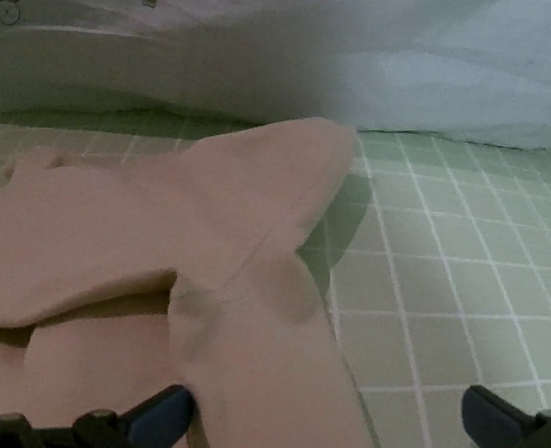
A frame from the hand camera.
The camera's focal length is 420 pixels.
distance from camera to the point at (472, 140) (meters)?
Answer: Approx. 0.382 m
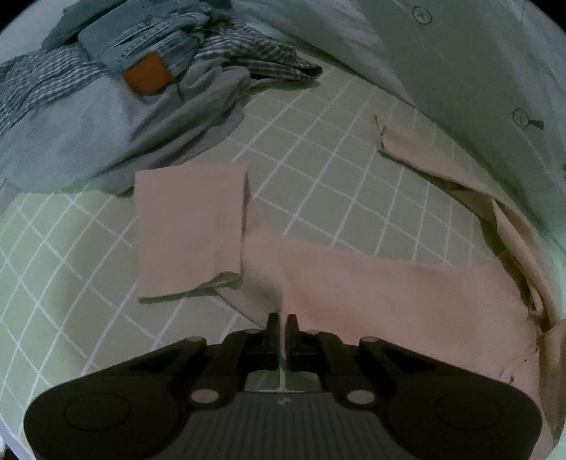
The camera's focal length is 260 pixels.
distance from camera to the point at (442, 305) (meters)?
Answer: Approx. 0.201 m
